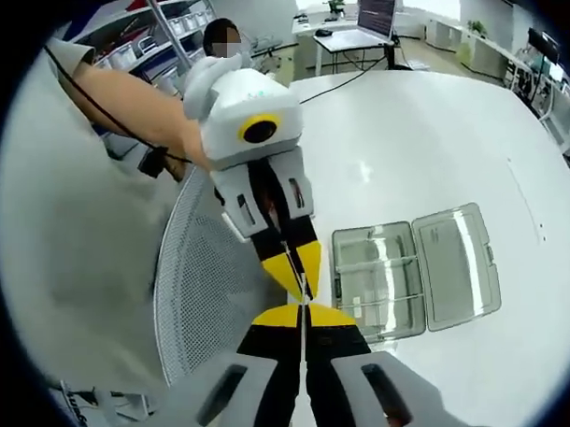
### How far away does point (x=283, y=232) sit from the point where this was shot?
16.1 cm

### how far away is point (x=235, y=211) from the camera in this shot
15.1 cm

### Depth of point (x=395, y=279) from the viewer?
25.1 cm

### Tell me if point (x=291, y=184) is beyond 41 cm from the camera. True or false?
false

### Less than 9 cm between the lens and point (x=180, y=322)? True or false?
false

